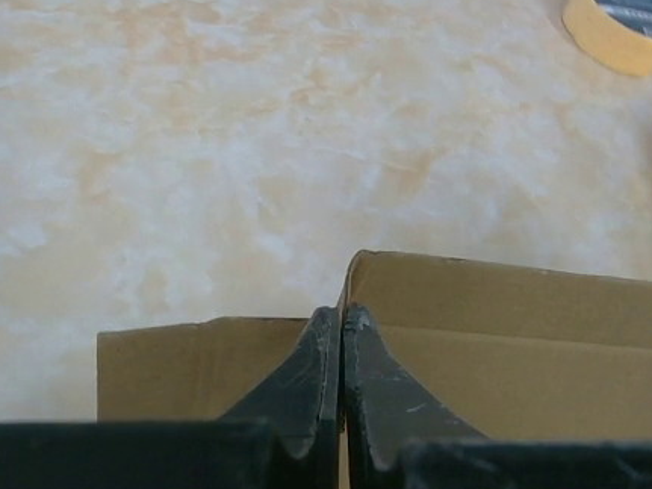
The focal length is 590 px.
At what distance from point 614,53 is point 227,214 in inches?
14.94

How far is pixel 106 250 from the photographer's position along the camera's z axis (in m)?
0.317

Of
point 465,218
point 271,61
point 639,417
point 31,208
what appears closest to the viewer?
point 639,417

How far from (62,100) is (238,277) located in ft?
0.529

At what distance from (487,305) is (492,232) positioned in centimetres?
21.8

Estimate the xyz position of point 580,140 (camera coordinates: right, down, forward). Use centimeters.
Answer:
(19.8, -8.1, 45.4)

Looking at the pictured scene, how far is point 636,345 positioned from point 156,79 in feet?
1.071

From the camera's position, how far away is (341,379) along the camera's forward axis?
10.1 centimetres

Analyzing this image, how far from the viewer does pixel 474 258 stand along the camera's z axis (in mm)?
368

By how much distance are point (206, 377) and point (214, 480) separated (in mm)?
134

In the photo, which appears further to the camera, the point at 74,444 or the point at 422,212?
the point at 422,212

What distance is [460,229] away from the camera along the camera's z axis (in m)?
0.379

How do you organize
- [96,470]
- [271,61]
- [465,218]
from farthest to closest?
[271,61]
[465,218]
[96,470]

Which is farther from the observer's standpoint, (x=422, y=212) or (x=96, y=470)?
(x=422, y=212)

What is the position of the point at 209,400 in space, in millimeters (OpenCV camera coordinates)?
(-32, 43, 164)

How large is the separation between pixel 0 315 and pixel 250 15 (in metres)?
0.282

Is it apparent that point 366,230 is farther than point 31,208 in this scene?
Yes

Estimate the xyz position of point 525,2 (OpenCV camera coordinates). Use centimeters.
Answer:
(18.8, -22.7, 54.8)

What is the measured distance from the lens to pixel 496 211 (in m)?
0.394

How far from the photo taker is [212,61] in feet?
1.354

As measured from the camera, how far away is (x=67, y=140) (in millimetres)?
351

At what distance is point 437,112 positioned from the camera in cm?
43.5

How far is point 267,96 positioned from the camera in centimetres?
40.6
